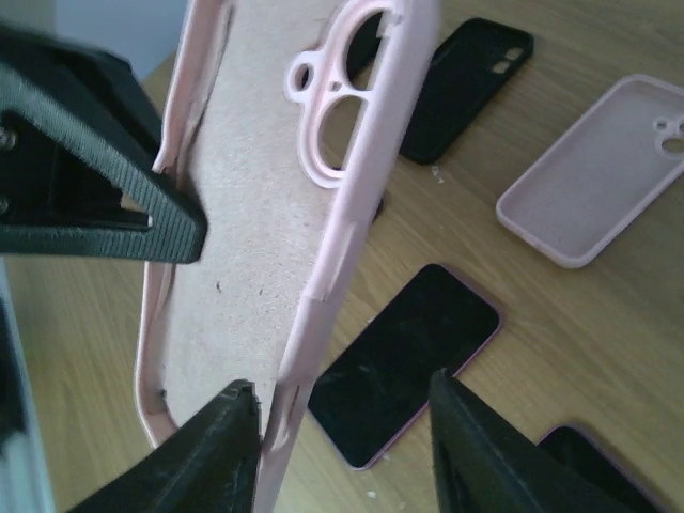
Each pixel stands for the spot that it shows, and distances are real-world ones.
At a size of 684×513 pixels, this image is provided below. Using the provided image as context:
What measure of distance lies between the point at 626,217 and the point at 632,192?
0.021 m

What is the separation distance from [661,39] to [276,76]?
0.368 meters

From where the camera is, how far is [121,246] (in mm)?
128

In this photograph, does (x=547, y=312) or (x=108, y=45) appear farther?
(x=108, y=45)

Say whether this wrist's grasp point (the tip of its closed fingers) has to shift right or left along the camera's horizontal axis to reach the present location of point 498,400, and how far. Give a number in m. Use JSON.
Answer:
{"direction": "right", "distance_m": 0.099}

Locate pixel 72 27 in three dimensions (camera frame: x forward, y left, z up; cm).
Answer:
(55.7, 36.6, 31.1)

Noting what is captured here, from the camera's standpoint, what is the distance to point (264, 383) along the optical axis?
0.375 ft

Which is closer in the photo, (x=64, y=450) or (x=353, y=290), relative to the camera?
(x=353, y=290)

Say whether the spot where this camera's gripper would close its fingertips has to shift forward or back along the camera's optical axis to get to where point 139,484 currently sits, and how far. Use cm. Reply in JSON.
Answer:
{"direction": "back", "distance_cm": 3.9}

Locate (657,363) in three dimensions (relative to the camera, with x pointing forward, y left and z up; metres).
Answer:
(0.244, -0.185, -0.062)

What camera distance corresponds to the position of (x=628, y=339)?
25.4 cm

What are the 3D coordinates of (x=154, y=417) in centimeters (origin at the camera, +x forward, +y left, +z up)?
(14.0, 6.4, -5.4)

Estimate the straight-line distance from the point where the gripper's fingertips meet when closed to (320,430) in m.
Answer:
0.227

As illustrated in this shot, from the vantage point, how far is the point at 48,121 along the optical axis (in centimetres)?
11.5

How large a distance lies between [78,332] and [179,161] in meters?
0.403

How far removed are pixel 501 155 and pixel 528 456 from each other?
1.030ft

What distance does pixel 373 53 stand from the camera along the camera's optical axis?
436 millimetres

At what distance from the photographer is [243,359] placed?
11.9 cm

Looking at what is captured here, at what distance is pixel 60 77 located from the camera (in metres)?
0.121

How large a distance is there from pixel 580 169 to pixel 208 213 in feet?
0.932

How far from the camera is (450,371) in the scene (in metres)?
0.277

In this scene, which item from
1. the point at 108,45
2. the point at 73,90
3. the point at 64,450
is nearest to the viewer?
the point at 73,90

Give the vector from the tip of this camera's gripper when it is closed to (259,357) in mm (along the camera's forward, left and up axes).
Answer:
(20, 24, 5)

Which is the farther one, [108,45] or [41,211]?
[108,45]

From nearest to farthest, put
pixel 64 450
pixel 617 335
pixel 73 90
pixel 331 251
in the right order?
pixel 331 251 < pixel 73 90 < pixel 617 335 < pixel 64 450

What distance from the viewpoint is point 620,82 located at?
31.3 cm

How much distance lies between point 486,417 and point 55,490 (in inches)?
17.63
